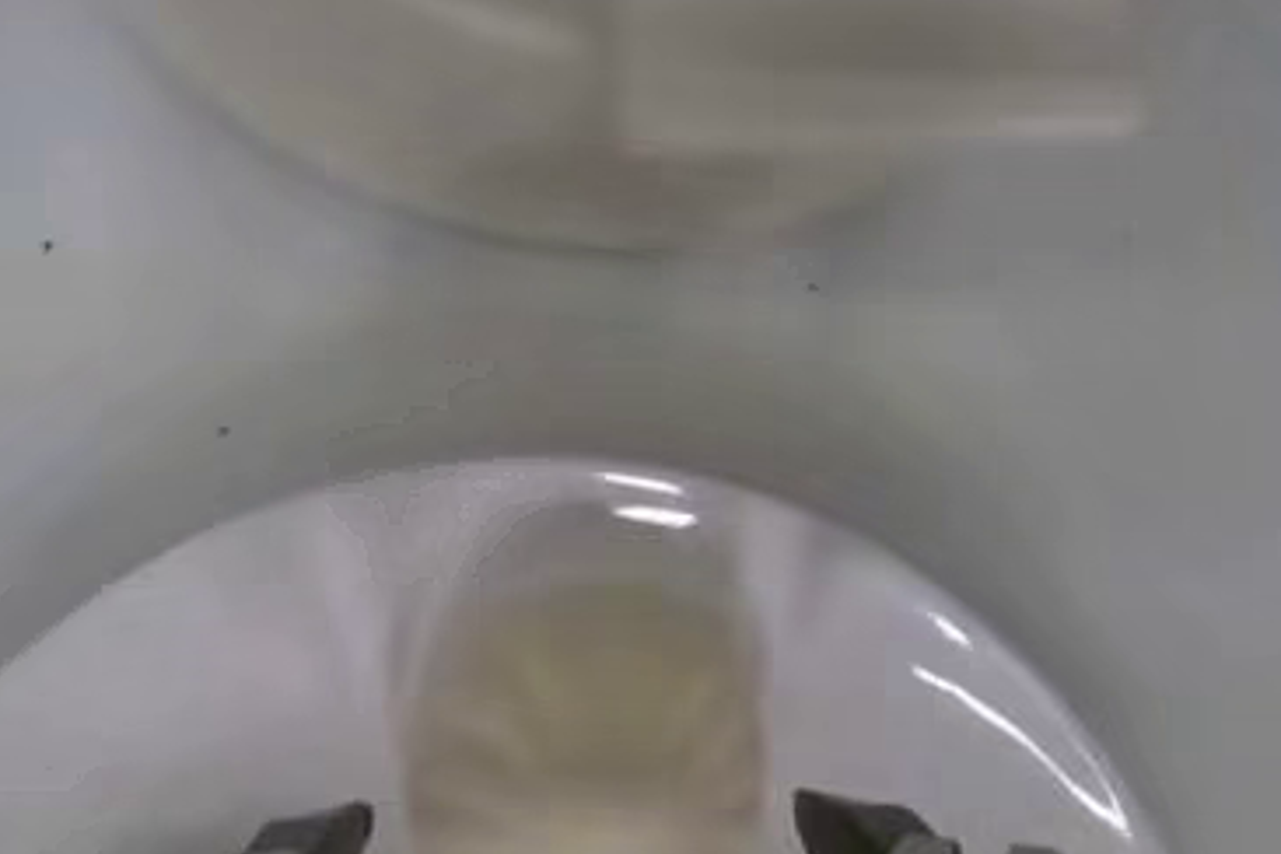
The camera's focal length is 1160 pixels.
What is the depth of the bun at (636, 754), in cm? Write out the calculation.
Physical size: about 8.3 cm
Opposite edges: (407, 754), (761, 754)
Size in the image = 761 - 407 = 354 px
Distance from the camera = focal length * physical size / size in the image = 1160 * 8.3 / 354 = 27.2 cm
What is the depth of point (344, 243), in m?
0.290
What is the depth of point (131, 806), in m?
0.247
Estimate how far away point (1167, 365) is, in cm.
32.2
